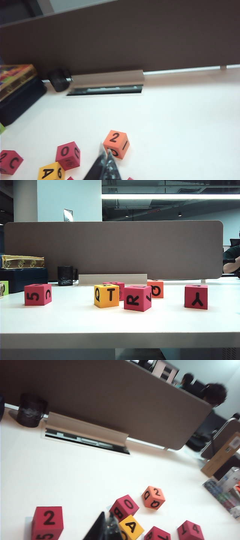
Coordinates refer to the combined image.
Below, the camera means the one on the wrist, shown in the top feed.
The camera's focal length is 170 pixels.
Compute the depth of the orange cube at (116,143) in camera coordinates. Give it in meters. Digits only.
0.454
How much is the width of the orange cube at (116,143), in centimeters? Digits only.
7.2
